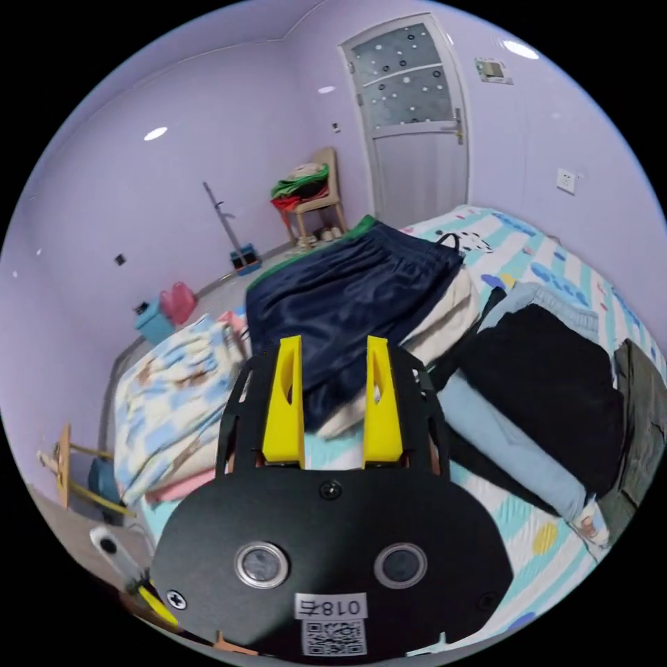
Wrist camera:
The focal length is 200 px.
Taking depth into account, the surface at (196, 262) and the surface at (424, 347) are 181.6 centimeters apart.
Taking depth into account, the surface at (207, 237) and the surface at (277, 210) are 64.0 centimeters apart.
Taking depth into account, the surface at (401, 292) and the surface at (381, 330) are 6.0 centimeters apart.
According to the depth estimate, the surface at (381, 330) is 22.7 centimeters from the camera.
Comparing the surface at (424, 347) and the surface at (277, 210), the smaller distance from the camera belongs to the surface at (424, 347).
